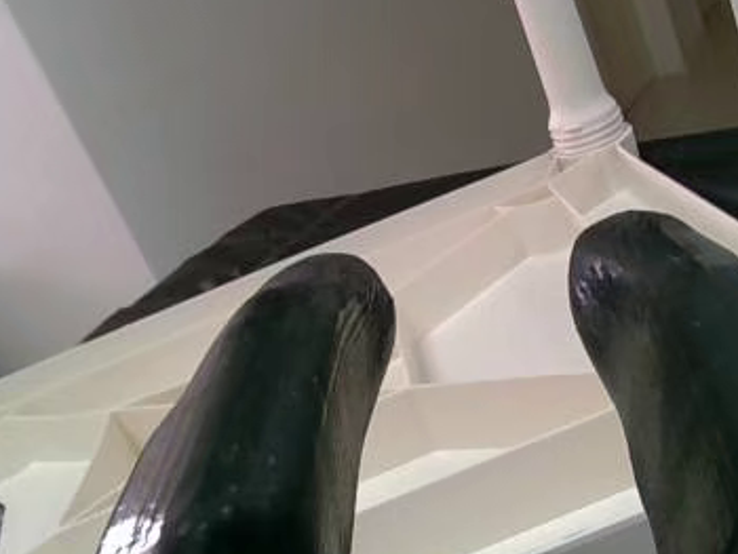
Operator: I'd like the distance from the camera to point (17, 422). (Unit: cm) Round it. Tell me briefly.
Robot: I'd estimate 47 cm.
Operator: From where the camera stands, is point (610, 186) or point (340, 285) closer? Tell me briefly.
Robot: Point (340, 285) is nearer the lens.
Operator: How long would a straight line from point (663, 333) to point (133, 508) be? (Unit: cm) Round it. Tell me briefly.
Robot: roughly 5 cm
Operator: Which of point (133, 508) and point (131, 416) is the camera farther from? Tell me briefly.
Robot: Point (131, 416) is the more distant one.
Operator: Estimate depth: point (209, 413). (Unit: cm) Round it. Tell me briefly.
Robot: Looks like 7 cm.
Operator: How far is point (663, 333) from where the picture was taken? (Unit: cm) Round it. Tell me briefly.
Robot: Maybe 8 cm.
